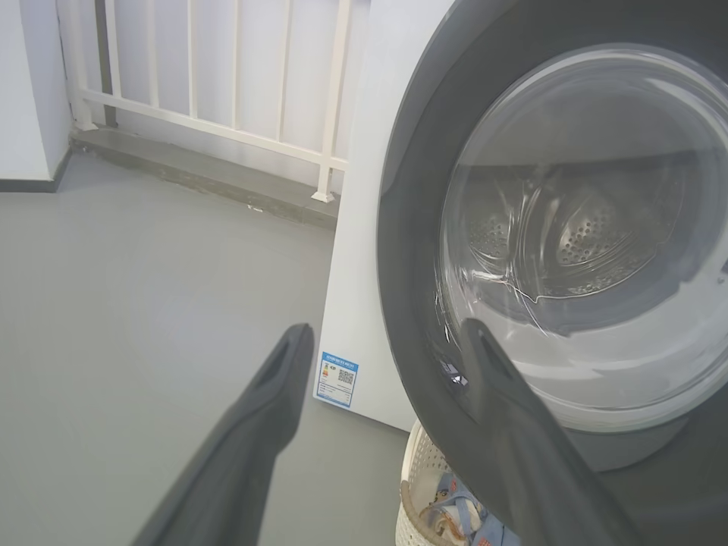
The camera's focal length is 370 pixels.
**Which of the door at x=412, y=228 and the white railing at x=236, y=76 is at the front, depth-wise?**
The nearer one is the door.

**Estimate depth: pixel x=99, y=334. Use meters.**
Somewhere near 0.780 meters.

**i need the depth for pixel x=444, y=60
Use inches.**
Roughly 14.5 inches from the viewpoint.

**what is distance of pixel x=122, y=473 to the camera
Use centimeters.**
It's 55.1 centimeters away.

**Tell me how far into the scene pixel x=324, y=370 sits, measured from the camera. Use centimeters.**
Depth: 65.0 centimeters.

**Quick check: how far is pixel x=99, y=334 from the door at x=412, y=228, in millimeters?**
Roughly 693 millimeters.

